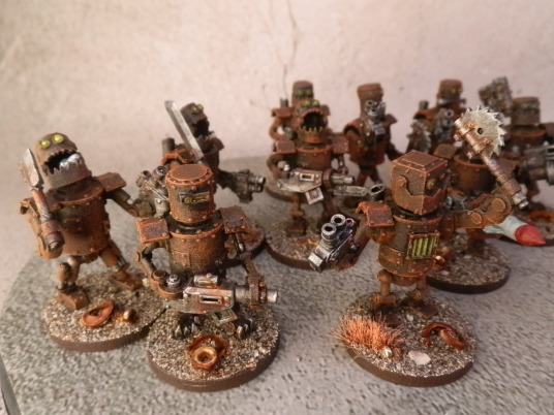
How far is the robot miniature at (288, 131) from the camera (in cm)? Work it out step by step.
Edge pixels: (313, 89), (266, 189)
True span ≈ 4.4 cm
Span in the image = √((313 − 266)² + (189 − 89)²) = 110 px
Focal length ≈ 450 px
Distance from the camera = focal length × true span / span in the image = 450 × 4.4 / 110 = 18.0 cm
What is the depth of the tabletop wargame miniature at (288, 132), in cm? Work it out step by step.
Edge pixels: (299, 80), (291, 201)
True span ≈ 4.8 cm
Span in the image = √((299 − 291)² + (201 − 80)²) = 121 px
Distance from the camera = focal length × true span / span in the image = 450 × 4.8 / 121 = 17.9 cm
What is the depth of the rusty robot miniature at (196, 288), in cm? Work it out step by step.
Edge pixels: (195, 162), (218, 391)
True span ≈ 4.9 cm
Span in the image = √((218 − 195)² + (391 − 162)²) = 230 px
Distance from the camera = focal length × true span / span in the image = 450 × 4.9 / 230 = 9.6 cm
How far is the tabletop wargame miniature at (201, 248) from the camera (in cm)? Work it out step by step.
Edge pixels: (197, 161), (219, 390)
True span ≈ 4.9 cm
Span in the image = √((219 − 197)² + (390 − 161)²) = 230 px
Distance from the camera = focal length × true span / span in the image = 450 × 4.9 / 230 = 9.6 cm
